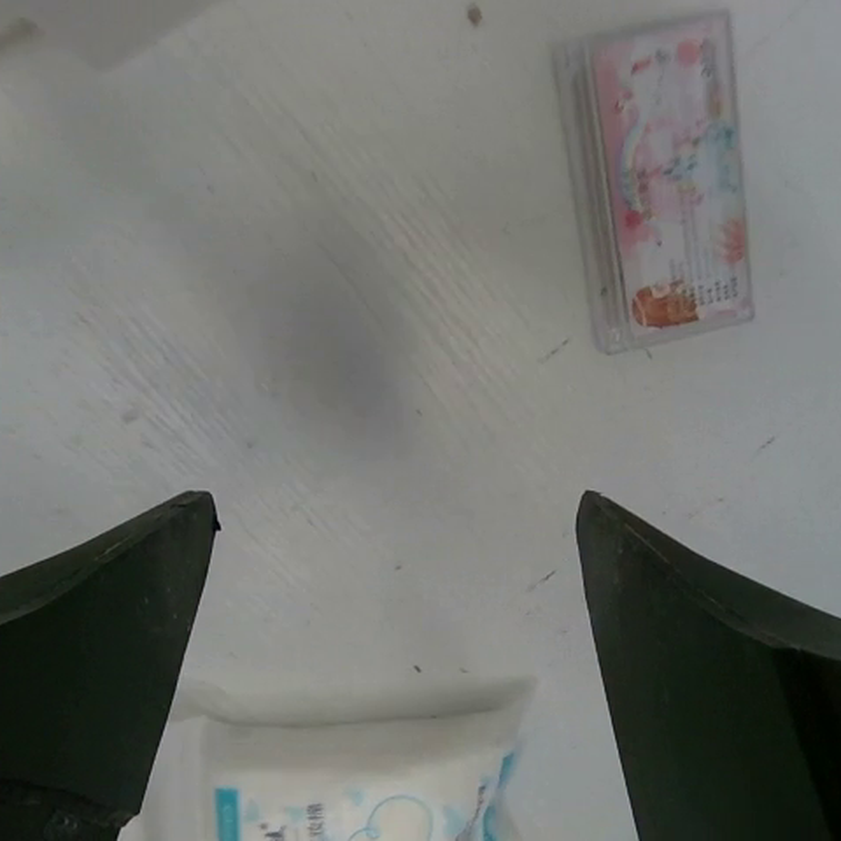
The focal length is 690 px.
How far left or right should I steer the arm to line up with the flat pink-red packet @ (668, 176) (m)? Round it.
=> 0.10m to the right
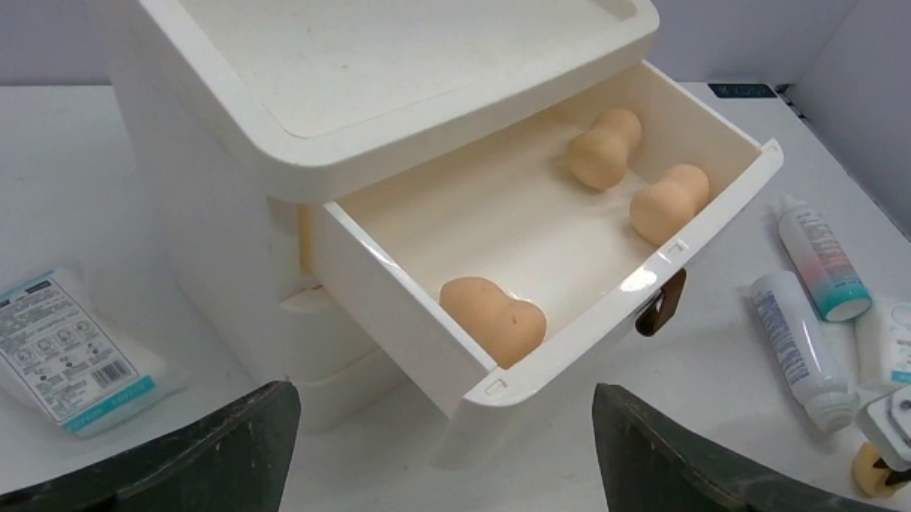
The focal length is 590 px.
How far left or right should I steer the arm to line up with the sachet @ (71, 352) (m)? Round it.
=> 0.25m to the left
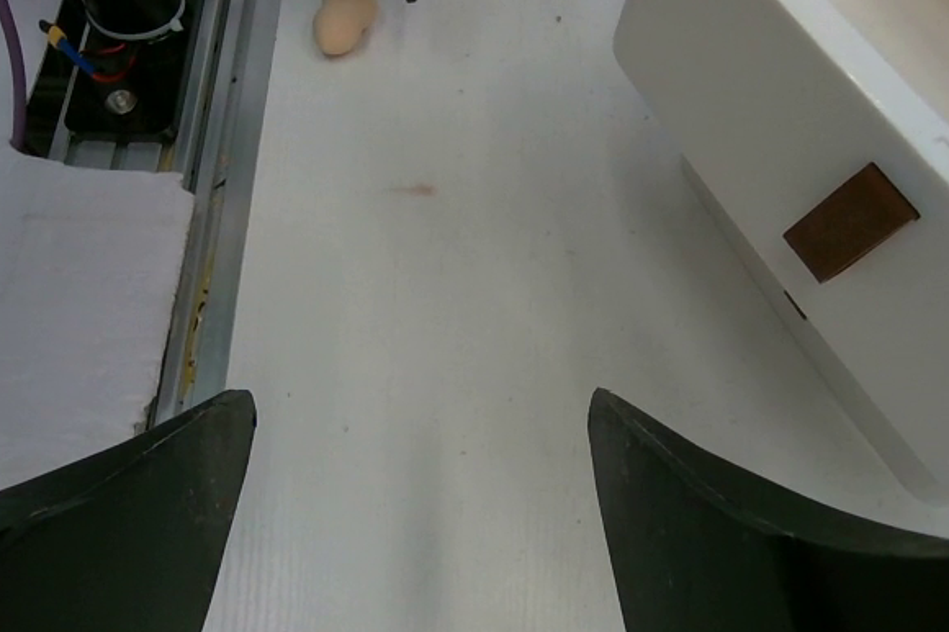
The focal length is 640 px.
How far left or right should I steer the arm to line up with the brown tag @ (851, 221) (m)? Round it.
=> 0.13m to the right
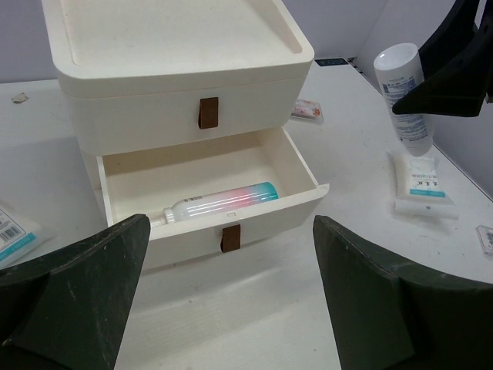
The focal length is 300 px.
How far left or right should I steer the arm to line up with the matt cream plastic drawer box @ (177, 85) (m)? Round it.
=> 0.06m to the left
